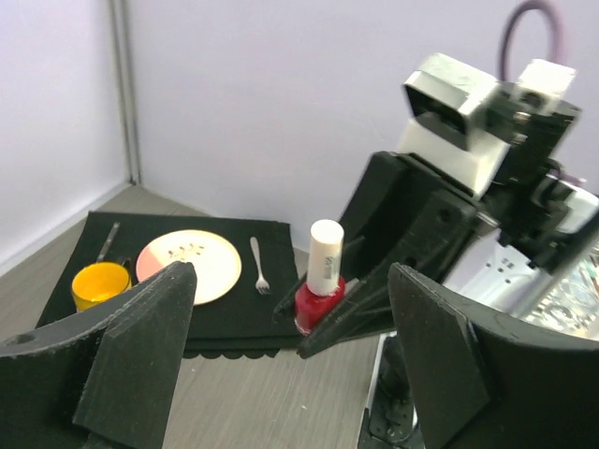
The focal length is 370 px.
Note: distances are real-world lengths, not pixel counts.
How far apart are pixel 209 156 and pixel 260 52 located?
0.928 feet

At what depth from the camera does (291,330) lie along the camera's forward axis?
27.23 inches

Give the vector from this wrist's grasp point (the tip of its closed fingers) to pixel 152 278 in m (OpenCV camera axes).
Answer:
(-0.045, -0.001, -0.030)

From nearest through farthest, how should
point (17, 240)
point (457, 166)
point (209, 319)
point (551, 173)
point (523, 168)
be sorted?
point (457, 166)
point (523, 168)
point (551, 173)
point (209, 319)
point (17, 240)

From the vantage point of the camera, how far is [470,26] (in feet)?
1.905

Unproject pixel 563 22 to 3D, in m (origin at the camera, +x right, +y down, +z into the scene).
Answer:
(0.387, -0.299, 0.534)

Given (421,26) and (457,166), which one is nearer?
(457,166)

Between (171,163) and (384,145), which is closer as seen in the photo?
(384,145)

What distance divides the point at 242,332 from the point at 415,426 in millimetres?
331

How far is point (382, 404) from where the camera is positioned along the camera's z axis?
616 millimetres

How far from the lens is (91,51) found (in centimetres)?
73.5

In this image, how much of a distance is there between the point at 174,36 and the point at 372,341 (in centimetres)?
73.7

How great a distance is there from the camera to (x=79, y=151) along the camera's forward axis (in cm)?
79.4

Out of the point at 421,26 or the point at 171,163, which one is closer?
the point at 421,26

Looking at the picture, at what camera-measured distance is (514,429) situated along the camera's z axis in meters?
0.069

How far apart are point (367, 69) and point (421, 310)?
64.2 centimetres

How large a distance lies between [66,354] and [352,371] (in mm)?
660

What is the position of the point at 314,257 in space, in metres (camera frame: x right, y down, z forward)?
(0.007, 0.015, 0.177)

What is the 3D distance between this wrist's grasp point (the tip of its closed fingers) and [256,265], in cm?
66.9

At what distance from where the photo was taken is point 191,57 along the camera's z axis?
2.496ft

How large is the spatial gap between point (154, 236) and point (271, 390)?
0.424 m

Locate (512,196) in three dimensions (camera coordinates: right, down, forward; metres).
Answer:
(0.166, -0.023, 0.285)

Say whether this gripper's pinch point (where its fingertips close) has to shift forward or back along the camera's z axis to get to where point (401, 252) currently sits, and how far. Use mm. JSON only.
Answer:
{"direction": "forward", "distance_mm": 56}

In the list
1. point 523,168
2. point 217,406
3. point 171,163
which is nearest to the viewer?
point 523,168

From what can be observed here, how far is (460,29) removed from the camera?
588 mm

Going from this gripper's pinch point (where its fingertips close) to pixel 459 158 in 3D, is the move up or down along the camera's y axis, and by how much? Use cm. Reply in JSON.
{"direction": "up", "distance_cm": 5.7}

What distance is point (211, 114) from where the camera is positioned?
0.821 meters
